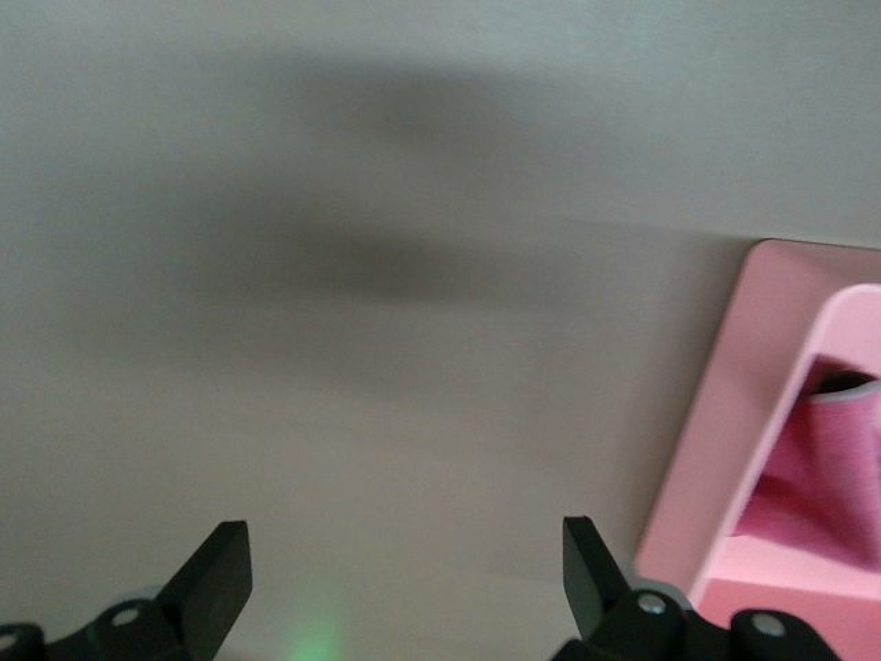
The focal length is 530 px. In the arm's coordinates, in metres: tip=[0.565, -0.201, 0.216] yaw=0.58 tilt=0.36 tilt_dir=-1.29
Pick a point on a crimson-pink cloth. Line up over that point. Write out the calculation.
Crimson-pink cloth: at (829, 477)
Where the gripper would land: (460, 279)
Error right in the image: about 0.232 m
Error up in the image: about -0.097 m
Image right, in the arm's axes = (cos(yaw), sin(yaw)) = (cos(0.58), sin(0.58)) = (0.836, 0.548)
Image up, in the arm's axes = (-sin(yaw), cos(yaw)) = (-0.548, 0.836)
Move = error right * image right + error up * image up = 0.232 * (0.836, 0.548) + (-0.097) * (-0.548, 0.836) = (0.247, 0.046) m
Target = tip + move = (0.565, -0.201) + (0.247, 0.046) = (0.812, -0.155) m
Length of the move = sqrt(0.247^2 + 0.046^2) = 0.251 m
Lined up before the move (within 0.02 m)? 0.251 >= 0.02, so no
